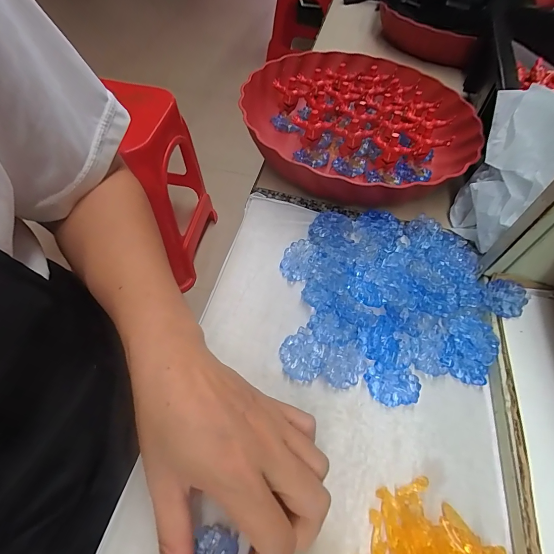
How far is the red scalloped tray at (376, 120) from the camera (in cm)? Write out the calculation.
Endpoints: (239, 101), (480, 156)
True size ~ 26.8 cm
Size in pixels = sqrt((480 - 239)**2 + (156 - 101)**2) = 247 px
Focal length ~ 330 px
Depth = focal length * true size / size in pixels = 330 * 26.8 / 247 = 35.8 cm
